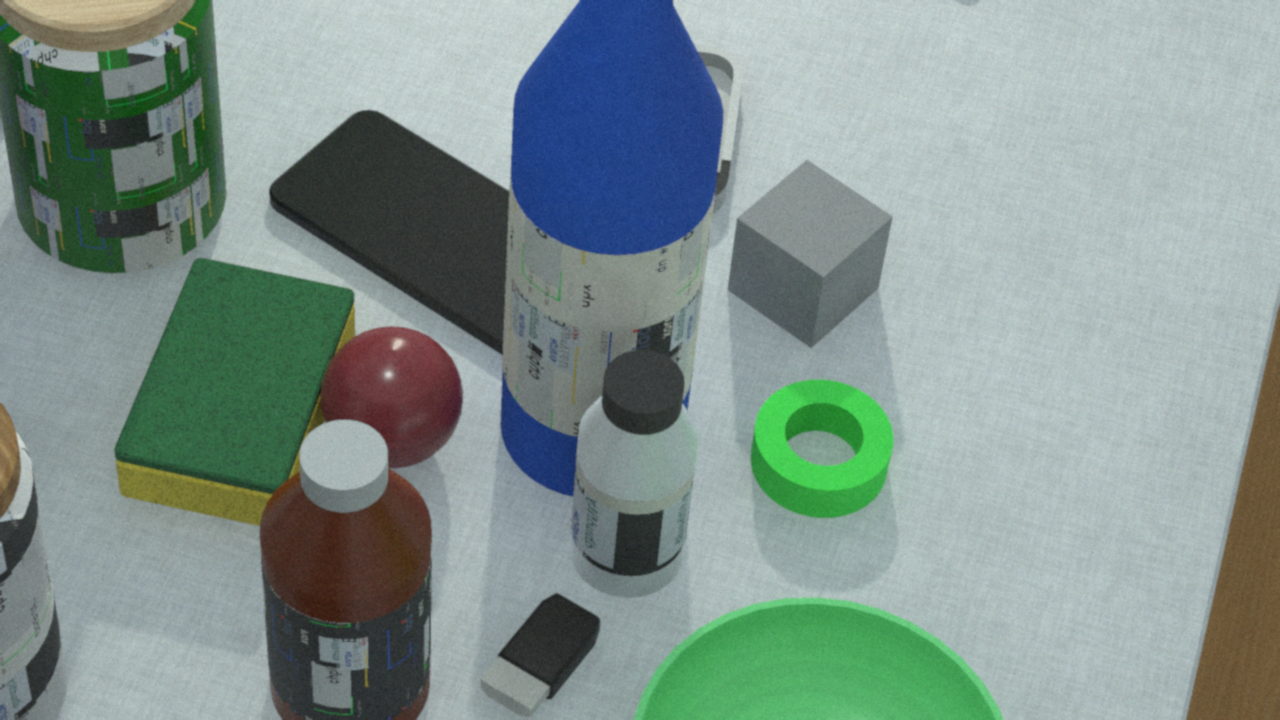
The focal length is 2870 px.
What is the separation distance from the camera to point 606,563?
43.64 inches

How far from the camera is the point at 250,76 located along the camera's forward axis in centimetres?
128.8

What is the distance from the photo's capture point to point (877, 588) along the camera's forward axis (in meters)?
1.134

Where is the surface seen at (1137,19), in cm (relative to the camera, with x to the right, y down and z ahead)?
(23.4, -16.0, 134.7)

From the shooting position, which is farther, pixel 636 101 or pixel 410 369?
pixel 410 369

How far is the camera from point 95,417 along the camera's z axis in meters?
1.163

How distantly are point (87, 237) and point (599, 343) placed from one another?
0.244 meters

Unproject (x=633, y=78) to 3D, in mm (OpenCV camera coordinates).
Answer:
(-2, -97, 989)

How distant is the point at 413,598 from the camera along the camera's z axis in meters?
1.016

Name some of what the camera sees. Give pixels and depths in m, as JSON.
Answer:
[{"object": "ball", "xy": [396, 391], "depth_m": 1.115}, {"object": "plug", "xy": [541, 655], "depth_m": 1.089}]

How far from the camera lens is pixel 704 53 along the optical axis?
1.300 metres

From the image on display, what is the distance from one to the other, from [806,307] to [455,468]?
162 millimetres

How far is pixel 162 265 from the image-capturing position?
1.215 meters

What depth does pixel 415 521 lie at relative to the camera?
1007 mm

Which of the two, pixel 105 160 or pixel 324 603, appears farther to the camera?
pixel 105 160

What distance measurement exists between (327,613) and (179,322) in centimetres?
20.2

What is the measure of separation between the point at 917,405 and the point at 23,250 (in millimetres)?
383

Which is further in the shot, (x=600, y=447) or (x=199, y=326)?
(x=199, y=326)
